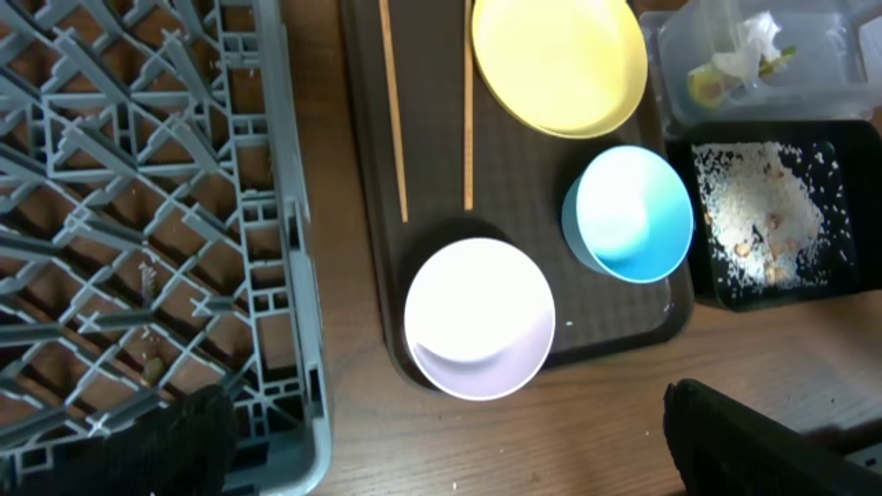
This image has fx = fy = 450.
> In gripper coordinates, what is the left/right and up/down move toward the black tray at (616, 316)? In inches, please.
6.3 in right and 6.6 in down
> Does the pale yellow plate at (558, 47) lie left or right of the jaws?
right
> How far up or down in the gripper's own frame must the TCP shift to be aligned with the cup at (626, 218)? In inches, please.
3.6 in down
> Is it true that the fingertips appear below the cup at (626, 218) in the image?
yes
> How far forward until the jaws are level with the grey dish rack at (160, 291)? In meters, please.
0.201 m
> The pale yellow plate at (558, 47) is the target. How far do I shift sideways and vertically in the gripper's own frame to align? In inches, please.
4.4 in right and 2.3 in up
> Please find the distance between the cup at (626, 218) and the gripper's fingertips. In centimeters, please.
38.3 cm
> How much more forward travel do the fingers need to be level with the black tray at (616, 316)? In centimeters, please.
27.6 cm
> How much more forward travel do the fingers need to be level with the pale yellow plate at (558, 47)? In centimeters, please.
40.6 cm
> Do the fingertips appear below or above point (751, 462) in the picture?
above
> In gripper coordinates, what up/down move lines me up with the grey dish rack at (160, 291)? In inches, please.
3.7 in down
